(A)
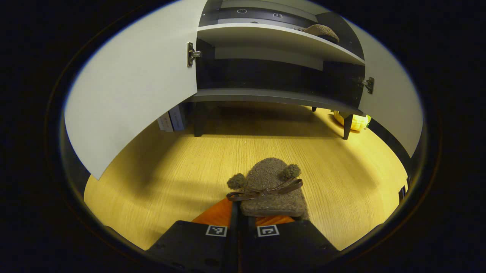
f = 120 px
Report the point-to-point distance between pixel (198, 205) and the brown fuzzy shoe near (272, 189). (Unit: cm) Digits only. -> 12.2
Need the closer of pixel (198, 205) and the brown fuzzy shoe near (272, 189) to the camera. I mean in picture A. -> brown fuzzy shoe near (272, 189)
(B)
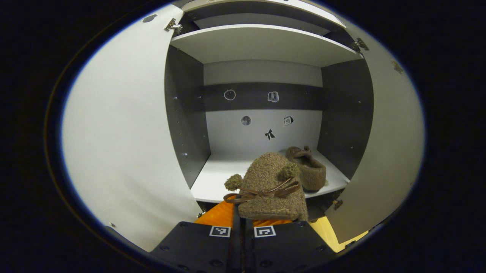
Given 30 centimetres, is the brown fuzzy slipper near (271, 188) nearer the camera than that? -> yes
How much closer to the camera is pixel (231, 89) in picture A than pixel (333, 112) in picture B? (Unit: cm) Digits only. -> 9.0
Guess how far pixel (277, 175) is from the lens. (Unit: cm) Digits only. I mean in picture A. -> 13.8
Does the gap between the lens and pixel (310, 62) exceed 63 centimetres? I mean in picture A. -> no
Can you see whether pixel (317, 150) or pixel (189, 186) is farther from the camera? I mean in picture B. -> pixel (317, 150)
